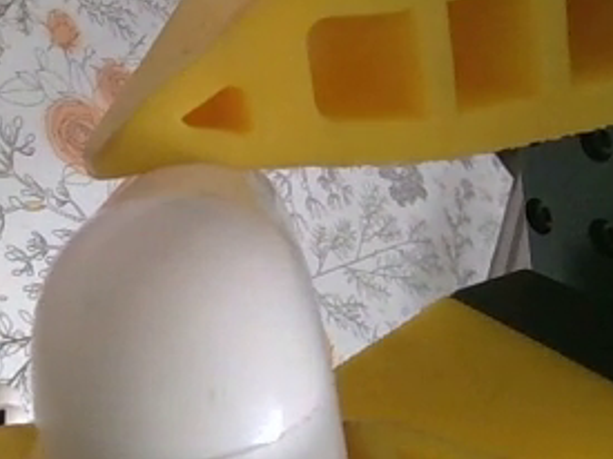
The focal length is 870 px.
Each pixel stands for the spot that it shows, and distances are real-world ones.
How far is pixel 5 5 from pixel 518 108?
338 millimetres

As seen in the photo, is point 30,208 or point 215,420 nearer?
point 215,420

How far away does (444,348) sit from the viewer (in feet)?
0.441

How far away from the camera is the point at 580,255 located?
15.0cm

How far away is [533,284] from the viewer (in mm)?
154

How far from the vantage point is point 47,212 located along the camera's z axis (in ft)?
1.140

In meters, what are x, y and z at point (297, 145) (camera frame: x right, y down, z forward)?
(-0.001, -0.008, 0.085)

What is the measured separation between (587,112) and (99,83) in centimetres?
34.3

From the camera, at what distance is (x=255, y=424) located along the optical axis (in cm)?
6.4

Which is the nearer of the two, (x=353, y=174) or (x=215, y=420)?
(x=215, y=420)

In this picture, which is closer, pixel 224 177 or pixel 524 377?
pixel 224 177

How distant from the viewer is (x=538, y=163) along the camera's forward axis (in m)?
0.153

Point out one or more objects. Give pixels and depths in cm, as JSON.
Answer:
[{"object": "charging case", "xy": [197, 342], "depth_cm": 6.0}]

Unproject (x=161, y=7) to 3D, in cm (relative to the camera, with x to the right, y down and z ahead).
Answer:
(-7.8, -12.0, 45.9)

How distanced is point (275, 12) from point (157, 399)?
0.039 m

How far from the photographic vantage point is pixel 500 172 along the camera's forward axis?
2.306 ft

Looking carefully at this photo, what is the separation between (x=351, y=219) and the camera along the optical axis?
0.517 m
